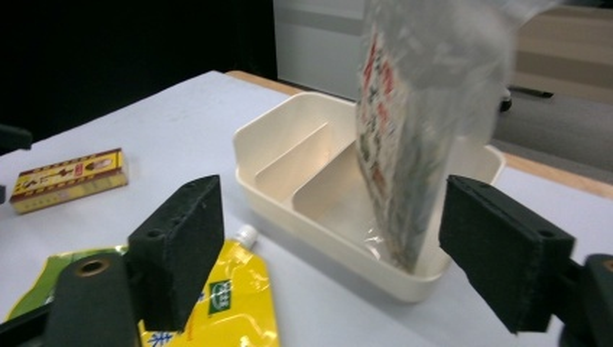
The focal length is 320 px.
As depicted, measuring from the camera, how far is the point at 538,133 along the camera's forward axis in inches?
58.92

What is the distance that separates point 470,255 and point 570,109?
2.096m

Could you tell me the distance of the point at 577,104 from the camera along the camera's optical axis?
5.490 ft

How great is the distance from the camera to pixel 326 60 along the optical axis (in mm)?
1648

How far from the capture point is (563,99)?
173.2 centimetres

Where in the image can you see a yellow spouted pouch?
(219, 304)

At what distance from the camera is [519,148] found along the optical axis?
4.644 ft

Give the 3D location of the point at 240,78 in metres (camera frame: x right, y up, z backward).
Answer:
(-0.143, 0.209, -0.693)

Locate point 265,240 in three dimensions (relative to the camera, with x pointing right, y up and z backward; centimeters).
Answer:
(-4.2, -7.0, -32.7)

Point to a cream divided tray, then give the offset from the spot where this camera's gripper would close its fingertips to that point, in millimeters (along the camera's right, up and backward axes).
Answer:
[289, 153], offset (-26, 27, -230)

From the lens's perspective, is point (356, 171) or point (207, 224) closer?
point (207, 224)

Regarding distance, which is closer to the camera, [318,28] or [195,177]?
[195,177]

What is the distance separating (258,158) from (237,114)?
20.5 centimetres

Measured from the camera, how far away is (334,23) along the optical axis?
4.954ft

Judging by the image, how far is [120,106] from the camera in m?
1.433

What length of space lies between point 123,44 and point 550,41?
163.4cm

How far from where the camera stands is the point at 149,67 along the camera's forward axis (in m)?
1.433

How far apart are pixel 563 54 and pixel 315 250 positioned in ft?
4.189

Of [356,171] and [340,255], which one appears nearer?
[340,255]

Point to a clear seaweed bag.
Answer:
[422,138]
